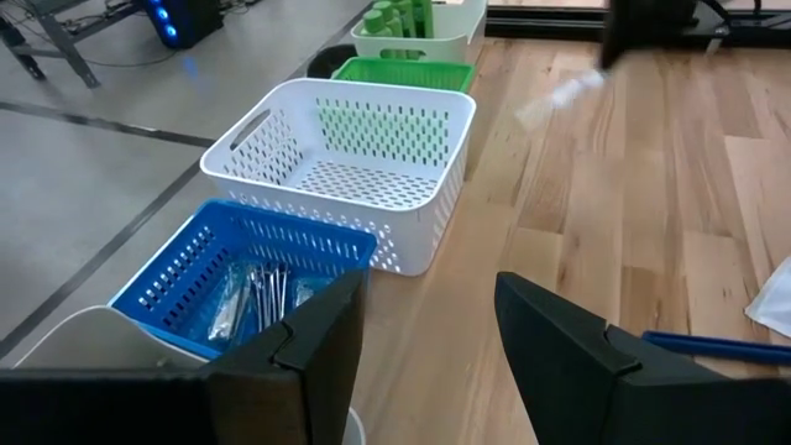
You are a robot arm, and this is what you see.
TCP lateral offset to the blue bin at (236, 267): left 5.8 in
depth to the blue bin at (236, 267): 13.3 in
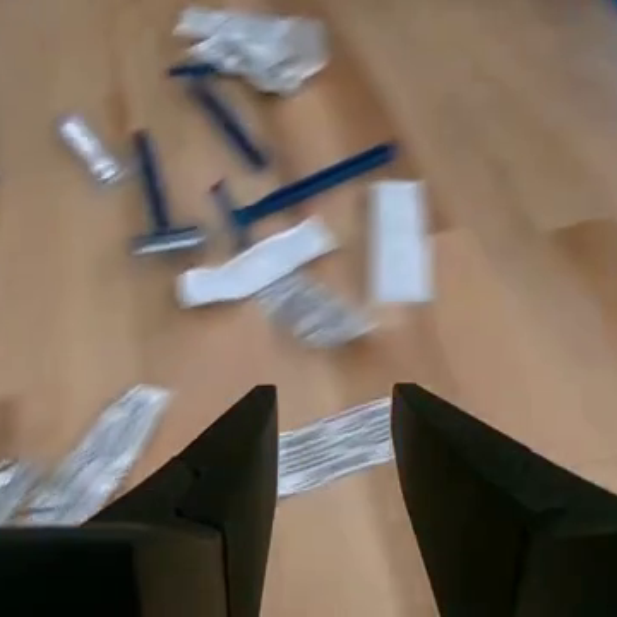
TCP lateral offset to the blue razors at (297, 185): left 0.3 in
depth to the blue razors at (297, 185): 12.9 in
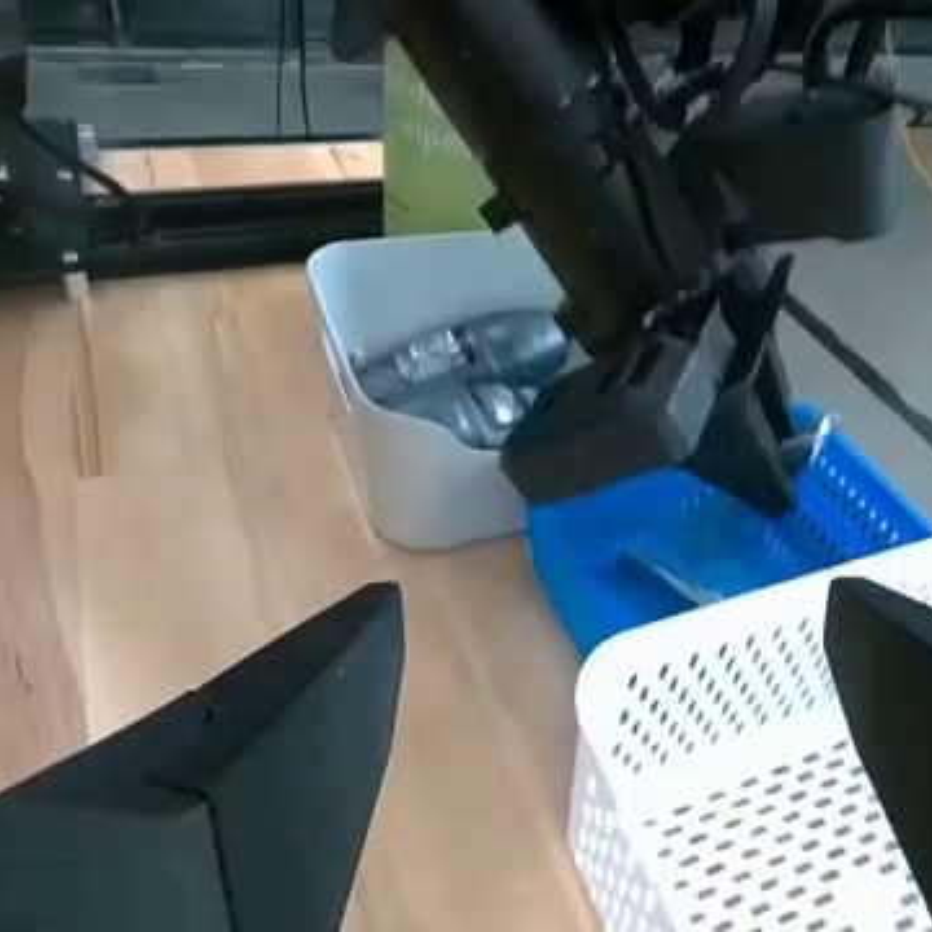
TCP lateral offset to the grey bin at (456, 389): left 2.2 in
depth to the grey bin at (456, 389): 15.7 in
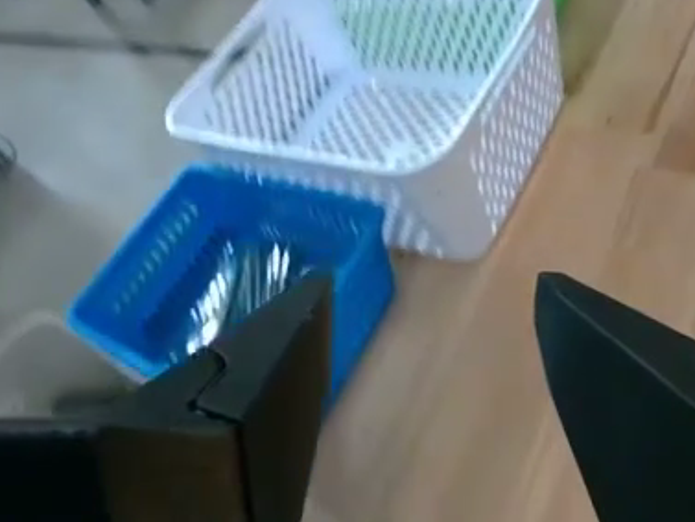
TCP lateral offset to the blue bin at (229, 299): left 3.8 in
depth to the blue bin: 13.5 in
